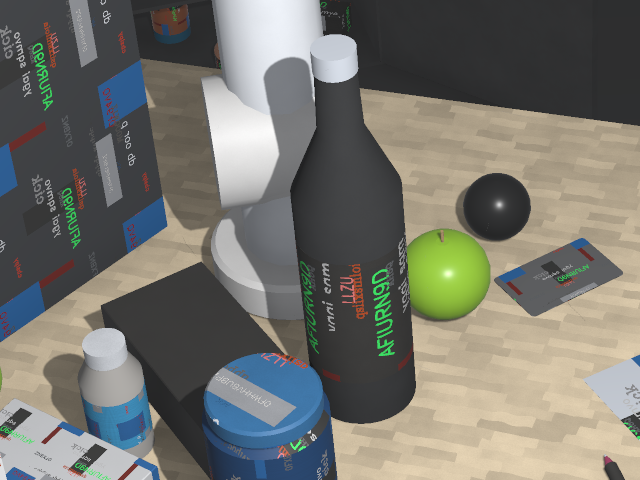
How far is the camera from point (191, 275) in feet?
5.079

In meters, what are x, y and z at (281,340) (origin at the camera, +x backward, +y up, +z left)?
(-1.558, -0.076, 0.029)

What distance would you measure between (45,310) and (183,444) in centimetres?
19.5

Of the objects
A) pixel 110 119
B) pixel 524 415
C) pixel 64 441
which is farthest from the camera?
pixel 110 119

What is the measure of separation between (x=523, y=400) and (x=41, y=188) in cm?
39.2

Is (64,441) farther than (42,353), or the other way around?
(42,353)

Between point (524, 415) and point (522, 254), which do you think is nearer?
point (524, 415)

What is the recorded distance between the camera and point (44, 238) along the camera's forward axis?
5.153 ft

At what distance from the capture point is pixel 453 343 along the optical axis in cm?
154.0

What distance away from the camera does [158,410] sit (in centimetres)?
150.2

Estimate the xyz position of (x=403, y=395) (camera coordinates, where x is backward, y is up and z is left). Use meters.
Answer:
(-1.483, -0.112, -0.060)

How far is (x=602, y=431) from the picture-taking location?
1457 millimetres

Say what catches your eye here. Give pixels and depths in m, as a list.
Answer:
- ball (496,206): 1.592 m
- jar (268,421): 1.302 m

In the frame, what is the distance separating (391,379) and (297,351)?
0.357 ft

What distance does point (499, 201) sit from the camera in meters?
1.592

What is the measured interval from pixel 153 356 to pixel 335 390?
0.438 feet

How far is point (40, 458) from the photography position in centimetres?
136.9

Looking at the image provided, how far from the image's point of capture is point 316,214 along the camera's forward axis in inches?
53.88
